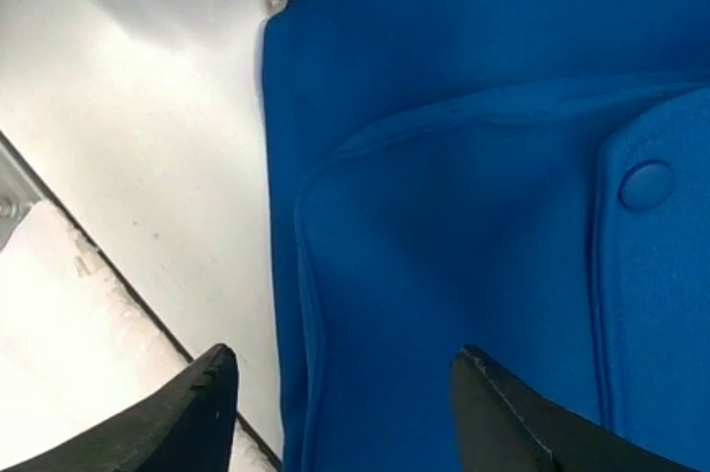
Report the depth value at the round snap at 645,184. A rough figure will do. 0.18 metres
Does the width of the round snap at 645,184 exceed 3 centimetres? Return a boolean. false
